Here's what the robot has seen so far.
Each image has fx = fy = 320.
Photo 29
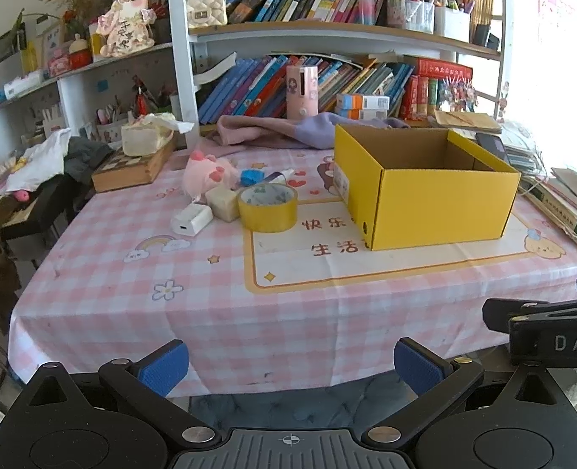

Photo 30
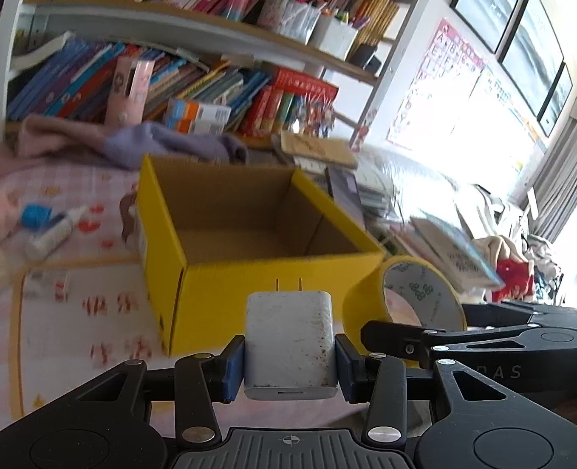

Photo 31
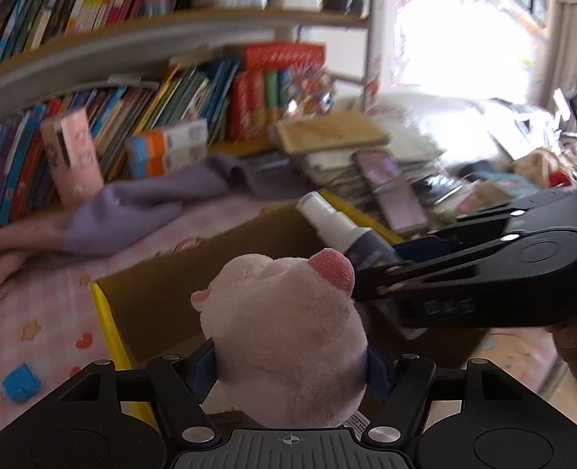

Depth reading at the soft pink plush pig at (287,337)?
10.6 centimeters
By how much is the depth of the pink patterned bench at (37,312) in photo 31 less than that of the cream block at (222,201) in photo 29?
15.3 centimeters
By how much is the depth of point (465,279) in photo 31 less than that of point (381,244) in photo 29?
31.5 centimeters
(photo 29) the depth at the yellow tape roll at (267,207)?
44.5 centimeters
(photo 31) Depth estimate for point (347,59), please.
89.0 centimeters
